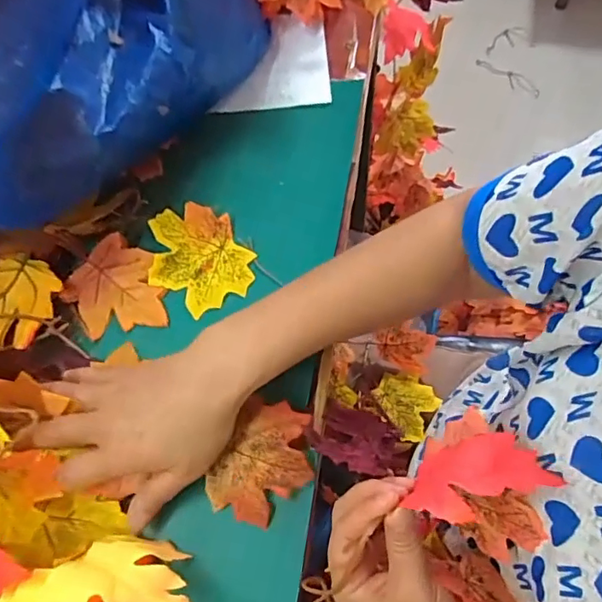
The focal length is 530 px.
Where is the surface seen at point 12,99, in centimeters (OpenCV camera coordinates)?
(-16.9, -11.6, 34.4)

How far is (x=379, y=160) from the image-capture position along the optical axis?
0.84 m

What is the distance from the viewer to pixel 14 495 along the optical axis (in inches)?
13.29

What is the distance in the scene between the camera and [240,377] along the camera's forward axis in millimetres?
360

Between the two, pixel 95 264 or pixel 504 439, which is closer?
pixel 504 439

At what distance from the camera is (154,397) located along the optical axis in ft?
1.15

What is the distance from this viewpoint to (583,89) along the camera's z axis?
4.784ft

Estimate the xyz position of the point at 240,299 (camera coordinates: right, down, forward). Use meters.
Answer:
(-0.049, 0.001, 0.453)

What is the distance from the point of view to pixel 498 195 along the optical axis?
0.34 metres

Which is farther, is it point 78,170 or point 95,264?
point 95,264

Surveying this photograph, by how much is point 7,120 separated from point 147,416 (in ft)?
0.64

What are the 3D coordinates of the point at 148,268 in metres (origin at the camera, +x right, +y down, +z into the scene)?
(-0.126, -0.025, 0.463)

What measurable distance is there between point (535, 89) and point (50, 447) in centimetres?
153.2

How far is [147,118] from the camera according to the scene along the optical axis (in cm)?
42.6

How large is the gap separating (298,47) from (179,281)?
0.28 meters

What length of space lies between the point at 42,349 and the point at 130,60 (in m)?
0.23

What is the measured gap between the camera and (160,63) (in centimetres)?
42.4

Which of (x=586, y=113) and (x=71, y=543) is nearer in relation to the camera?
(x=71, y=543)

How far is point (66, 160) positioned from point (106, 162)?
0.106 ft

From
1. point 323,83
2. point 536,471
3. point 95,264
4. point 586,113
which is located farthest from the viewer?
point 586,113

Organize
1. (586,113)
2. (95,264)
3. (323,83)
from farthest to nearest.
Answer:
(586,113)
(323,83)
(95,264)

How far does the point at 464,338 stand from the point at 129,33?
1.758 feet

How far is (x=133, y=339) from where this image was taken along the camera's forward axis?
441 millimetres
